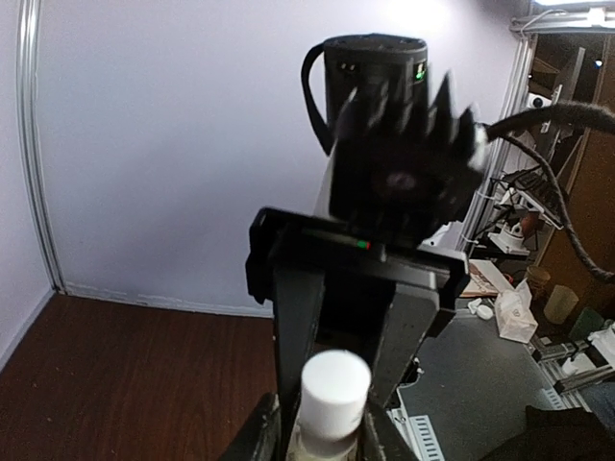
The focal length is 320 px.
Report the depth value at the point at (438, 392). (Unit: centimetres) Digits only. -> 56.8
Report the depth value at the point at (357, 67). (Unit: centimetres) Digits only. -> 14.1
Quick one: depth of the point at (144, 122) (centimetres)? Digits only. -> 53.1
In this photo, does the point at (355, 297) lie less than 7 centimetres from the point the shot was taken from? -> Nope.
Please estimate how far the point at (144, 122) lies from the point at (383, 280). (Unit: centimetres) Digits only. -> 59.2
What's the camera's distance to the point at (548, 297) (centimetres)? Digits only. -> 229.5
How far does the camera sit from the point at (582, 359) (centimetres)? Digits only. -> 65.8
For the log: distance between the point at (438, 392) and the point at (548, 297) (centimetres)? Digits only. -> 248.3
